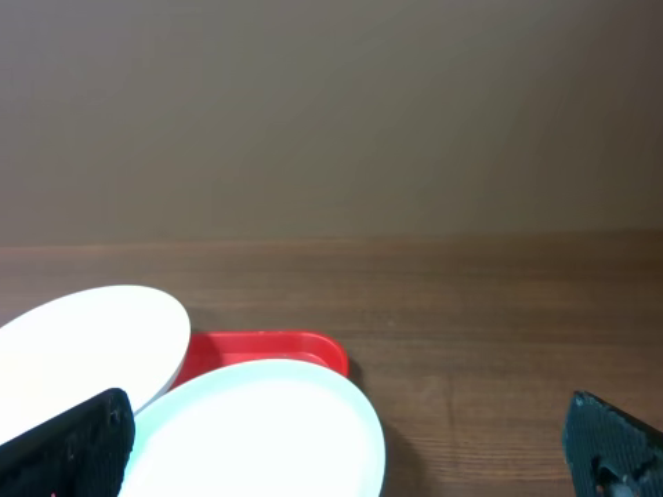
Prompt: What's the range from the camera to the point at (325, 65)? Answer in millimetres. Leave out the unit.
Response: 526

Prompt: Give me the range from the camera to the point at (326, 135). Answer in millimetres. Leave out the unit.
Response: 564

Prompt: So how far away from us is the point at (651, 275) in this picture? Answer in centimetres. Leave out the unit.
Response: 48.1

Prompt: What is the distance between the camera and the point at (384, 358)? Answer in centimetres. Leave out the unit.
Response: 39.1

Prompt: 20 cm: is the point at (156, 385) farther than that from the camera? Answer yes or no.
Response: yes

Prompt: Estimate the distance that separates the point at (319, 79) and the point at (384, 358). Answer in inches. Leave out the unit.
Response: 13.2

